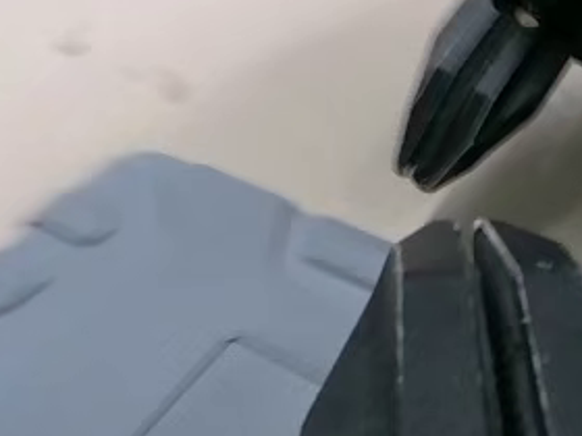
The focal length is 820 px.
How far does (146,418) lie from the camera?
14.6 cm

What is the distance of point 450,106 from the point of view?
24.4cm

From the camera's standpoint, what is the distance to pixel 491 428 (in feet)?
0.192

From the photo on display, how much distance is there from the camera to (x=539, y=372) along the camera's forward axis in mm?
61

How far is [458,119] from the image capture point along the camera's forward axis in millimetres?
244

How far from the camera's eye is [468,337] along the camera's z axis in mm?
65

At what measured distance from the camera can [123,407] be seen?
0.149m
